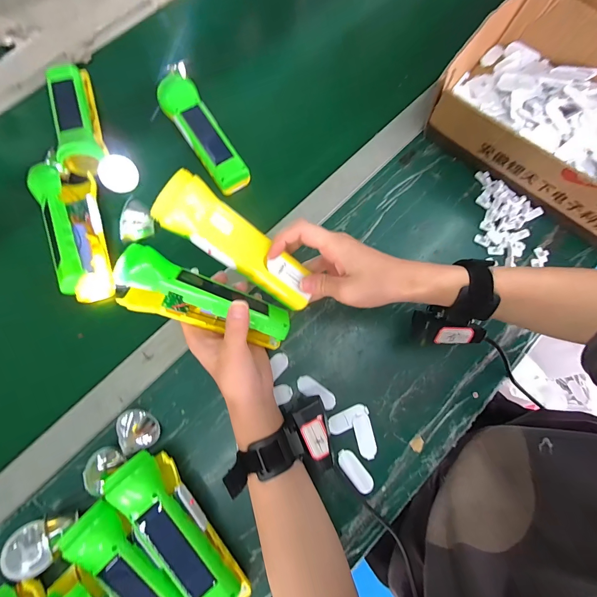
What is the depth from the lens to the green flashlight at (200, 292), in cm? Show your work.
Edge pixels: (114, 266), (280, 344)
Real span across the line of sight ~ 18.0 cm
Apparent span = sqrt((280 - 114)**2 + (344 - 266)**2) = 183 px
Focal length ~ 310 px
Distance = focal length * real span / apparent span = 310 * 18.0 / 183 = 30.5 cm
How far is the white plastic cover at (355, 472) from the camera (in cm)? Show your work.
Edge pixels: (340, 450), (371, 492)
Real span across the line of sight ~ 5.8 cm
Apparent span = sqrt((371 - 340)**2 + (492 - 450)**2) = 52 px
Distance = focal length * real span / apparent span = 310 * 5.8 / 52 = 34.6 cm
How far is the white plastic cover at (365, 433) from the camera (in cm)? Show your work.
Edge pixels: (359, 414), (371, 460)
Real span across the line of sight ~ 5.4 cm
Apparent span = sqrt((371 - 359)**2 + (460 - 414)**2) = 48 px
Distance = focal length * real span / apparent span = 310 * 5.4 / 48 = 34.9 cm
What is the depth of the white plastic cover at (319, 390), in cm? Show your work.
Edge pixels: (297, 379), (335, 405)
Real span across the line of sight ~ 5.4 cm
Apparent span = sqrt((335 - 297)**2 + (405 - 379)**2) = 46 px
Distance = focal length * real span / apparent span = 310 * 5.4 / 46 = 36.4 cm
